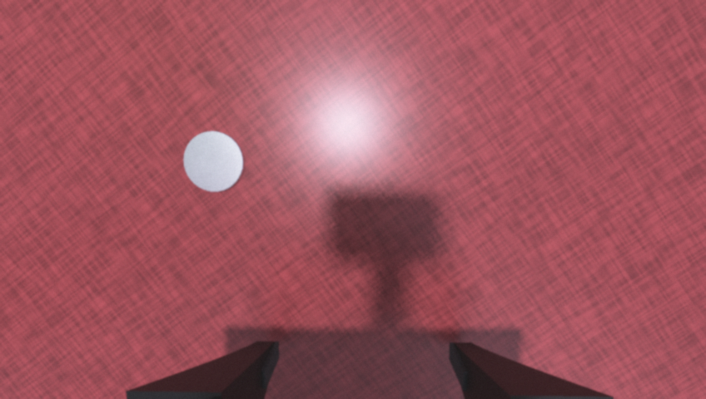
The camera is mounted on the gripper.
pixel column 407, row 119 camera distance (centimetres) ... 12.0
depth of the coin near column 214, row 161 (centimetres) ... 12.2
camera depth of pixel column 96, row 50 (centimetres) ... 12.2
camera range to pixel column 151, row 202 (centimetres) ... 12.7
